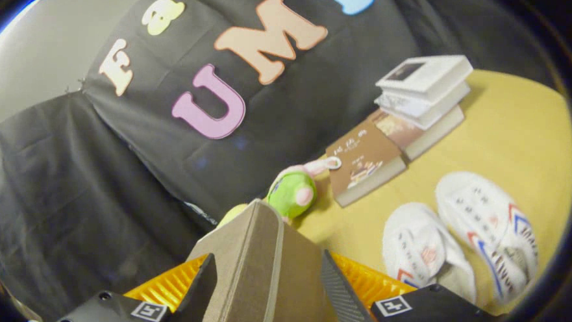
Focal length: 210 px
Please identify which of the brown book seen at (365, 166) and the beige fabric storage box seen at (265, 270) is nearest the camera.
The beige fabric storage box, by the look of it.
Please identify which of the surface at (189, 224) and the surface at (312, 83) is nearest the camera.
The surface at (312, 83), by the look of it.
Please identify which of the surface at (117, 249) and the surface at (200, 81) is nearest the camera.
The surface at (117, 249), by the look of it.
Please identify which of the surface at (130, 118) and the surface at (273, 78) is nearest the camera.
The surface at (273, 78), by the look of it.
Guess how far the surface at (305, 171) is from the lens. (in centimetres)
I'd estimate 52.8 centimeters.
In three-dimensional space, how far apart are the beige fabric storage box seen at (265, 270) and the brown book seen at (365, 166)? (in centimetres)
32.0 centimeters
